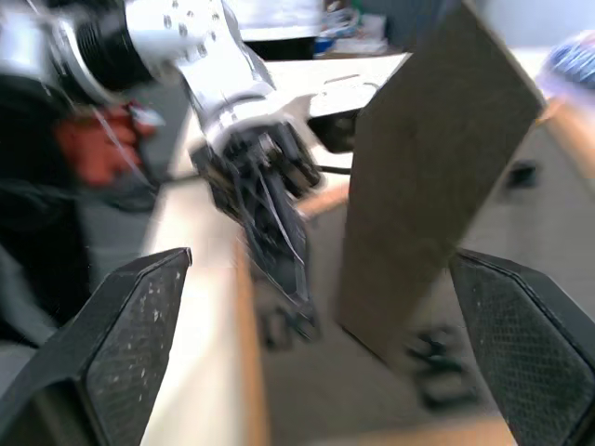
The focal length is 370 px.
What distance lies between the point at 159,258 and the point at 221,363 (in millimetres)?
148

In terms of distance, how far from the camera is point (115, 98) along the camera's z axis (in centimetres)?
28.0

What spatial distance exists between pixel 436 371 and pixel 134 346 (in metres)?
0.175

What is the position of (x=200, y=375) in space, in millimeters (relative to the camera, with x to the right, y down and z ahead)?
(-53, 88, 210)

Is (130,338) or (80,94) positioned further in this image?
(80,94)

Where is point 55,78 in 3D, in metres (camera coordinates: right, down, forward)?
(-0.173, -0.105, 0.263)

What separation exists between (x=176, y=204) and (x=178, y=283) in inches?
9.99

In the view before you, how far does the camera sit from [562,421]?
6.1cm

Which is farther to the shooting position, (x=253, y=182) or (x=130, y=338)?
(x=253, y=182)

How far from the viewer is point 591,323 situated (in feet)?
0.208

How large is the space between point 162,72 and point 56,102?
89 millimetres

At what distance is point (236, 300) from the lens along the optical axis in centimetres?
24.7

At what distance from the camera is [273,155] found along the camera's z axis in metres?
0.200

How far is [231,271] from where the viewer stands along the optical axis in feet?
0.875

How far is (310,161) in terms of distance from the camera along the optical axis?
21.5cm

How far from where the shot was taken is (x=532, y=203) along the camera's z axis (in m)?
0.293

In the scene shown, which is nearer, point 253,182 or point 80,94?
point 253,182

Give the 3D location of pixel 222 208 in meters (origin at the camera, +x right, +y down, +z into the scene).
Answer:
(-0.044, -0.009, 0.230)

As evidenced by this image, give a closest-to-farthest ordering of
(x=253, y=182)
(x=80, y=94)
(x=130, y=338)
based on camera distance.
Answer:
(x=130, y=338) → (x=253, y=182) → (x=80, y=94)

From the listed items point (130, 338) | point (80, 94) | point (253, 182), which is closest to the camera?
point (130, 338)

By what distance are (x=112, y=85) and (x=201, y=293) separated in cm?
16.7

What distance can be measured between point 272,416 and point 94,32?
27.0 centimetres

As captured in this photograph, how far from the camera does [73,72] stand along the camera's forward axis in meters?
0.260
